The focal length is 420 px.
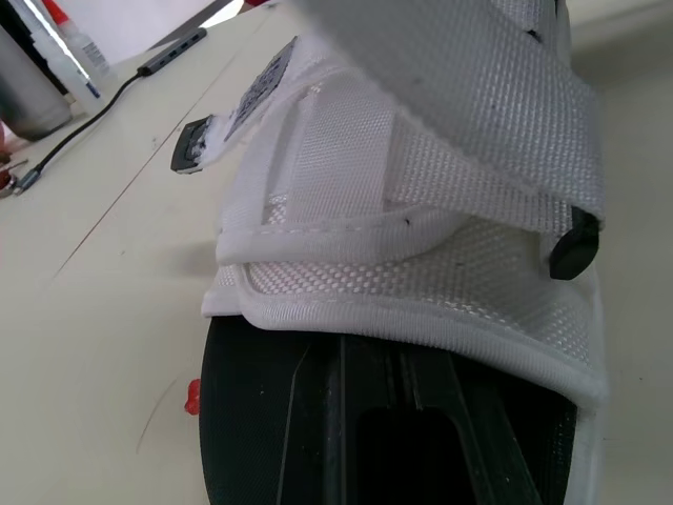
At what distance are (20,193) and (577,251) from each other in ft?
1.568

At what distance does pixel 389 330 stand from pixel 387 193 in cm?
2.2

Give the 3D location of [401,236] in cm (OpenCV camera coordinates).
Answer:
(1.0, -0.3, 6.5)

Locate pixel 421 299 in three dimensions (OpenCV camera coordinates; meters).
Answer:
(0.013, 0.007, 0.063)

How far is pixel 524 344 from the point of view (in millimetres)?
63

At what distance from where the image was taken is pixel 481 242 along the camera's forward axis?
0.217 ft

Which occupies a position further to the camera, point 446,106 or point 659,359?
point 659,359

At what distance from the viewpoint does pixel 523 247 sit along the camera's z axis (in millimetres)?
70

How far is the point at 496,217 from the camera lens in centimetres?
6.5

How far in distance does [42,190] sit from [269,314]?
15.74 inches

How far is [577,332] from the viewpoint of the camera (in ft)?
0.240

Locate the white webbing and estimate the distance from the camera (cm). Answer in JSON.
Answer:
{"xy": [421, 189], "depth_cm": 6.4}

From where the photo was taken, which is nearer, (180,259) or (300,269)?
(300,269)

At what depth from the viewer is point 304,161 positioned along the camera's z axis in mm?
82

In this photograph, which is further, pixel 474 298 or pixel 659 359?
pixel 659 359

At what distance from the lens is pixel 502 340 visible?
0.062 m

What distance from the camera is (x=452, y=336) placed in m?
0.061

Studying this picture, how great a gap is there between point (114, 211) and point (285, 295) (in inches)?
9.95
